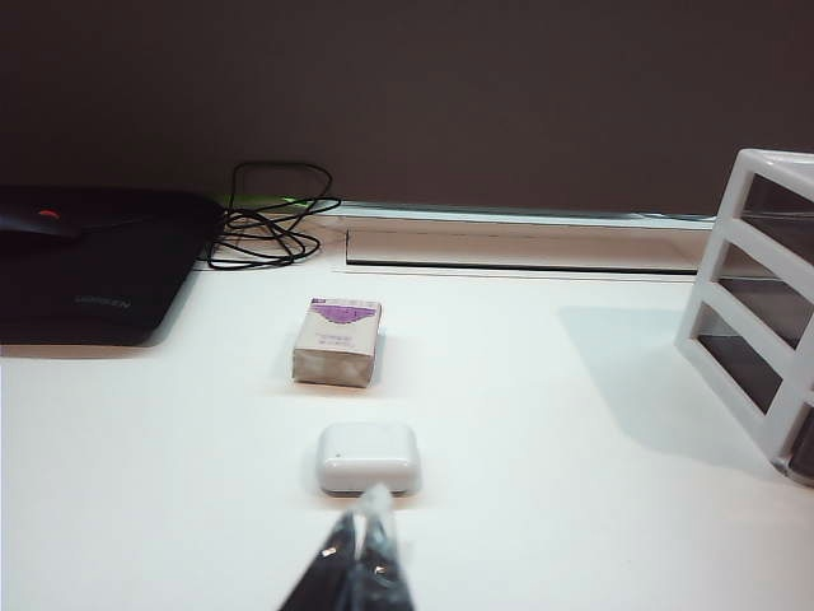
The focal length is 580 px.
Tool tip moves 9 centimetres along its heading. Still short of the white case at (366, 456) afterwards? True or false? True
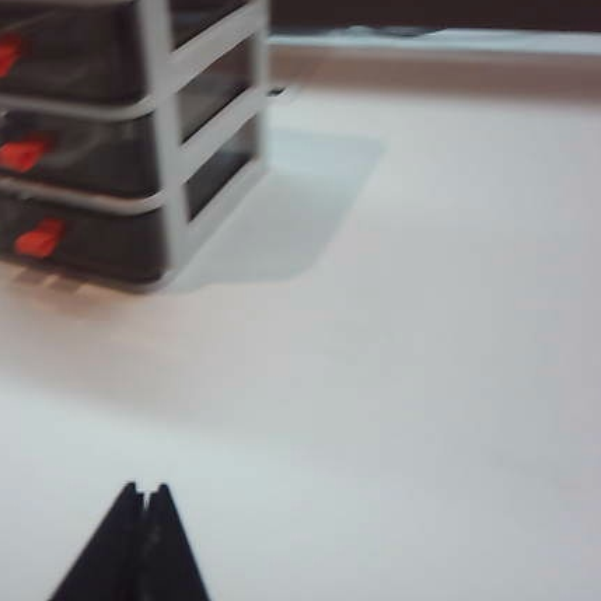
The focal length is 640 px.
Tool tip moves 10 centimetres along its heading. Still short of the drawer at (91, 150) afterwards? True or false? True
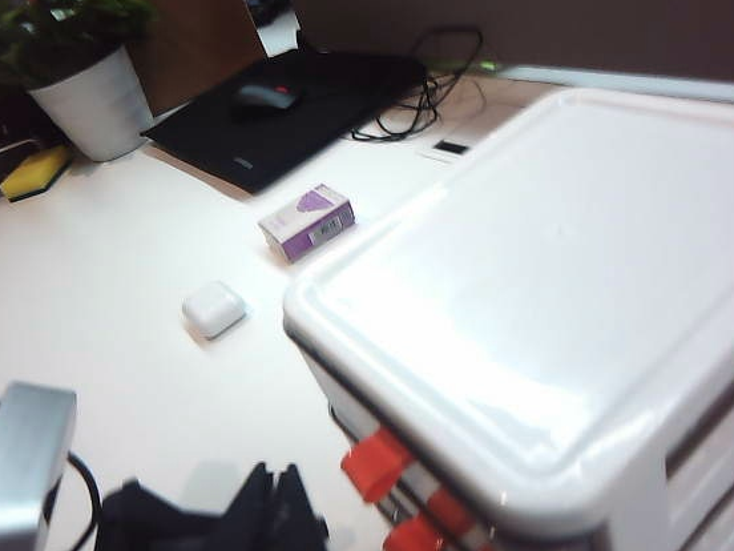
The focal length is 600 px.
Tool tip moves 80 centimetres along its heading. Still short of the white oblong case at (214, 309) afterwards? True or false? False
